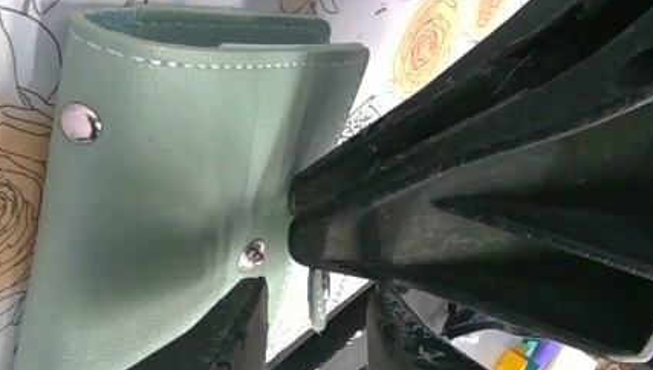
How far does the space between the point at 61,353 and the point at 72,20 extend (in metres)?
0.064

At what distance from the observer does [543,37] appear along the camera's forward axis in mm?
133

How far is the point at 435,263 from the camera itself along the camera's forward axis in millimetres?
144

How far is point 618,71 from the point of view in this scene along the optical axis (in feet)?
0.357

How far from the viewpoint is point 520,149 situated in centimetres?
11.6

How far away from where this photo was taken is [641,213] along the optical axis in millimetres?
130

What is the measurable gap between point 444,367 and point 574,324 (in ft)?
0.196

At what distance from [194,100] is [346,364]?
0.220 meters

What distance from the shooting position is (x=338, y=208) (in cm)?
13.7

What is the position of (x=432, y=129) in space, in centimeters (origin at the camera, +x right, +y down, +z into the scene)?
(2.3, -1.2, 14.3)

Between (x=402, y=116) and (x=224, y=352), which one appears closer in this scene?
(x=224, y=352)

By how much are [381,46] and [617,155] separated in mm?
86

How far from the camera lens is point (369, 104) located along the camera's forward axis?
0.203 m

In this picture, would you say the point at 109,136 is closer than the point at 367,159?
Yes

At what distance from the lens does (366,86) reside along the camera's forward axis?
0.196 metres

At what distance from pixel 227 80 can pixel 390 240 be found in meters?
0.049

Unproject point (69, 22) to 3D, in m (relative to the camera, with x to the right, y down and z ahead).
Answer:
(-0.041, -0.026, 0.106)

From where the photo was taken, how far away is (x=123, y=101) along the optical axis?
106mm

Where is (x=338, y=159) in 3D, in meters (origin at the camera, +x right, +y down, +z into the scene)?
(0.003, -0.006, 0.149)

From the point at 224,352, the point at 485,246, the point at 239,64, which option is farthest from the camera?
the point at 485,246

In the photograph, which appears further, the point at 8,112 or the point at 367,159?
the point at 367,159

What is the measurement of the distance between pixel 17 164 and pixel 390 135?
0.075m

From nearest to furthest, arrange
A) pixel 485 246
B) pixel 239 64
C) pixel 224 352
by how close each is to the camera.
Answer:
pixel 224 352
pixel 239 64
pixel 485 246
